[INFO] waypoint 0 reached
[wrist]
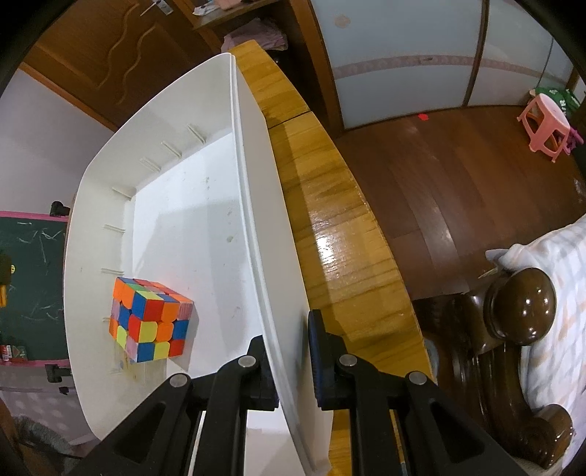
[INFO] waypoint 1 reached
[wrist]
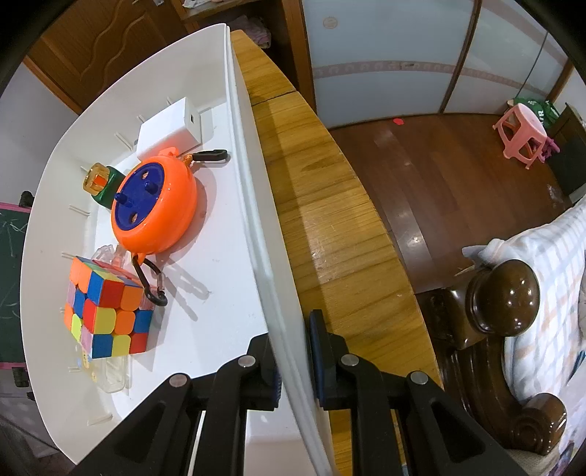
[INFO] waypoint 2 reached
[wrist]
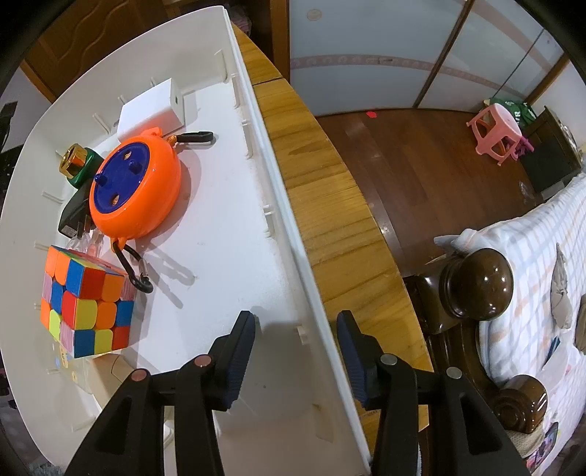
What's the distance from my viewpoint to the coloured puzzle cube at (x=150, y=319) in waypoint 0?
137mm
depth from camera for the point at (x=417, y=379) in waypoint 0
62mm
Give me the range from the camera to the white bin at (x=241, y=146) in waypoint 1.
59mm
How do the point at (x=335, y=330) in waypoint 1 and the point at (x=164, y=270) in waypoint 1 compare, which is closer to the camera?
the point at (x=335, y=330) in waypoint 1
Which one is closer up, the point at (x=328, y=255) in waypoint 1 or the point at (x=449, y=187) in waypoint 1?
the point at (x=328, y=255) in waypoint 1
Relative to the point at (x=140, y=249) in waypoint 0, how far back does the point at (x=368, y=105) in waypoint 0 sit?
538mm
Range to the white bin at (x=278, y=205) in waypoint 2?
49mm
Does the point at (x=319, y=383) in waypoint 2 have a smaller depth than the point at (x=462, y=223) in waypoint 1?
yes
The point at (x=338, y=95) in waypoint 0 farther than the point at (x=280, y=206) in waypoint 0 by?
550mm
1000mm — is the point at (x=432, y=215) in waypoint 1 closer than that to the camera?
yes
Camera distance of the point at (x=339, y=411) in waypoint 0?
134mm
